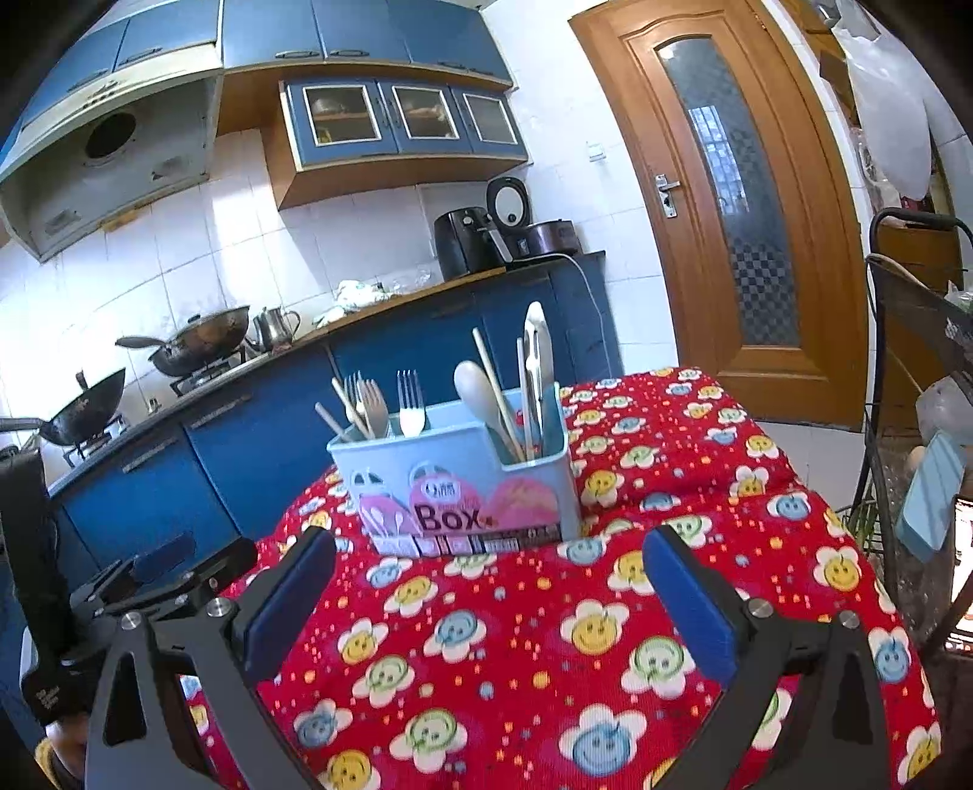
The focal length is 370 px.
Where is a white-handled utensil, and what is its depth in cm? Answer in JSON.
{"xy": [471, 382], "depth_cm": 29.8}
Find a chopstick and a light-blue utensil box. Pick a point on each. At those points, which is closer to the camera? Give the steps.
Chopstick: pixel (511, 431), depth ≈ 30.3 cm
Light-blue utensil box: pixel (447, 489), depth ≈ 26.9 cm
Depths: 26.9 < 30.3
Answer: light-blue utensil box
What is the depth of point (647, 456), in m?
0.330
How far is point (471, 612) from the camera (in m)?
0.225
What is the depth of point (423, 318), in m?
0.948
